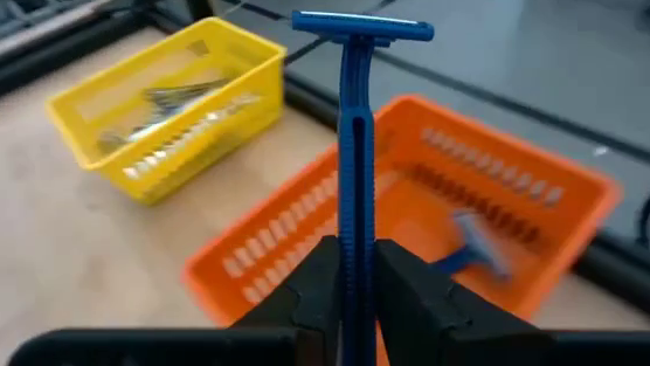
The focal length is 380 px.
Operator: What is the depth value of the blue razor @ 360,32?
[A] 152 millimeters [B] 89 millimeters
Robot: [B] 89 millimeters
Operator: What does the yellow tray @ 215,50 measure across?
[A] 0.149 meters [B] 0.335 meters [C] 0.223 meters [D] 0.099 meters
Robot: [A] 0.149 meters
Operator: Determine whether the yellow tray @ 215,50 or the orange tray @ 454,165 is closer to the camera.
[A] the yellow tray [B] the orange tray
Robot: [B] the orange tray
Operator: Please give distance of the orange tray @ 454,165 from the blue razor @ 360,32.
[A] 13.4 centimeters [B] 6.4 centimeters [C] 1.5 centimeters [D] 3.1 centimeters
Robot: [A] 13.4 centimeters
